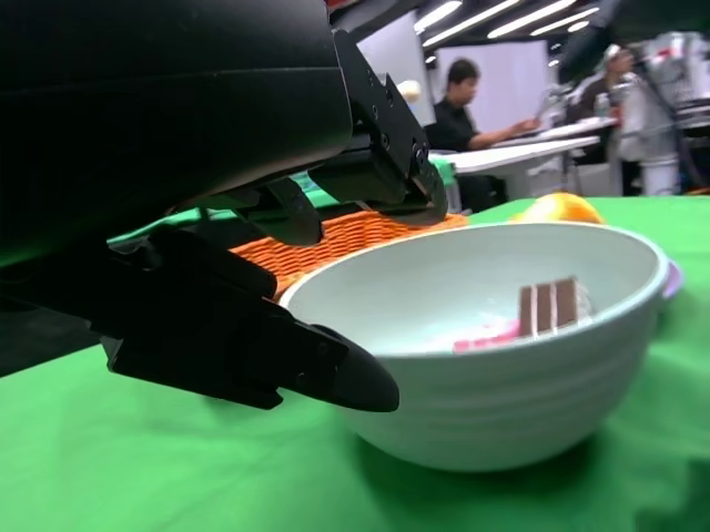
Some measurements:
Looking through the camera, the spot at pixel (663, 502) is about 18.8 centimetres away.
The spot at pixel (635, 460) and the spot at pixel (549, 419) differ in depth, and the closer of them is the spot at pixel (549, 419).
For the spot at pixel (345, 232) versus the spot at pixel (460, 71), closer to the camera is the spot at pixel (345, 232).
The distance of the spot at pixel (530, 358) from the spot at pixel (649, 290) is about 5.9 centimetres.
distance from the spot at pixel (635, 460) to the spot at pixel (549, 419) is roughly 7.9 centimetres
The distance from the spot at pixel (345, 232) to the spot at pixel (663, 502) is 42.7 centimetres.
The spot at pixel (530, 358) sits 15.4 centimetres from the camera.
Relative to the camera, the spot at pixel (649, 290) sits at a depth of 16.9 centimetres.
